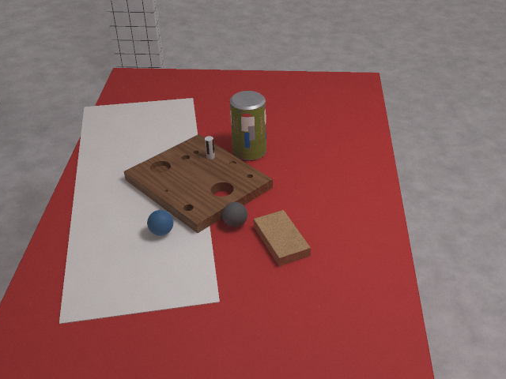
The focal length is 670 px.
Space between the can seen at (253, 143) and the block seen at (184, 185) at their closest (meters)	0.016
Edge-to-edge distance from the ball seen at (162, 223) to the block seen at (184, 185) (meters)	0.019
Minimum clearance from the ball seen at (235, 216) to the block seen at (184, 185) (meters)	0.005
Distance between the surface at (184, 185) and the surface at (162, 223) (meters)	0.122
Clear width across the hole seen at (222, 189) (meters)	0.041
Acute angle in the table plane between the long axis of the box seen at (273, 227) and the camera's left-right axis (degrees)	67
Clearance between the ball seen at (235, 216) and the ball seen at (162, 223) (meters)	0.081
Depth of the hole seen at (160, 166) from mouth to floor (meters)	0.011
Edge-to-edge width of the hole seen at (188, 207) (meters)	0.017
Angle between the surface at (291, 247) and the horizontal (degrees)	0
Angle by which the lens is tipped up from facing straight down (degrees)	52
